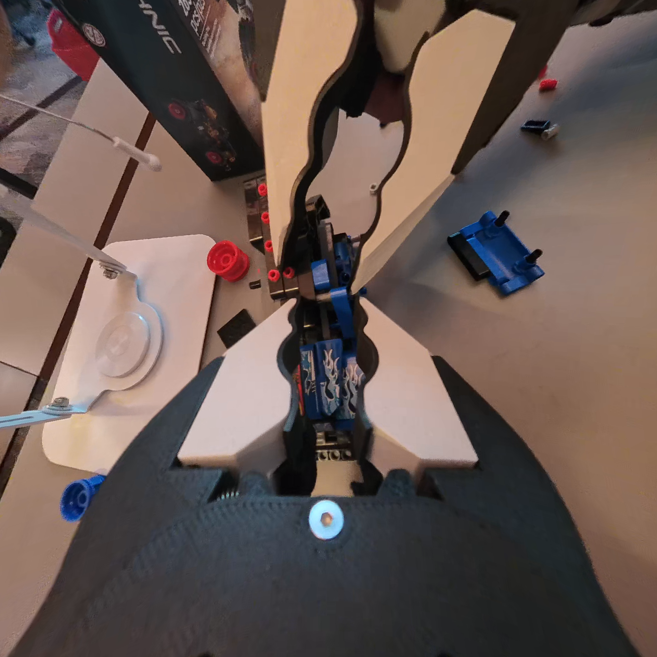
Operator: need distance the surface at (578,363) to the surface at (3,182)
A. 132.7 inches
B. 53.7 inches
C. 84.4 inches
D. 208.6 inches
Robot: C.
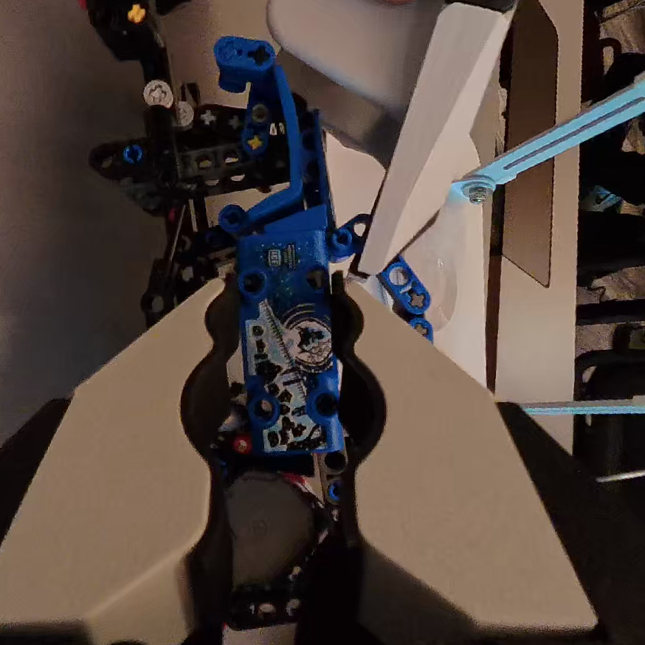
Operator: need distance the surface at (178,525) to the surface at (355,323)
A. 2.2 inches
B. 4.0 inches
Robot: A.
